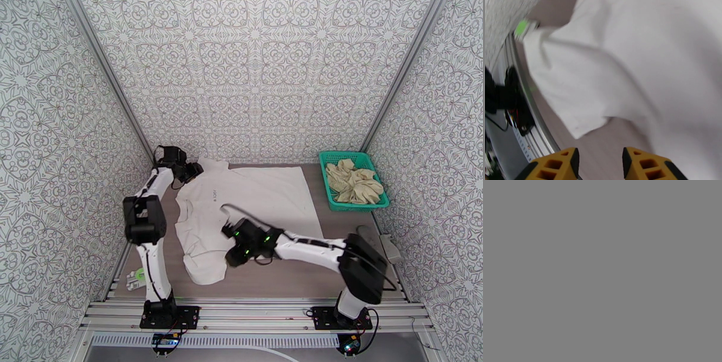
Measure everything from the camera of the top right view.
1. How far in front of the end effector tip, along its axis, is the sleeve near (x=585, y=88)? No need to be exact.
11cm
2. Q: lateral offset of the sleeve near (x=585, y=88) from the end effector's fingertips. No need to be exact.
Left by 3cm
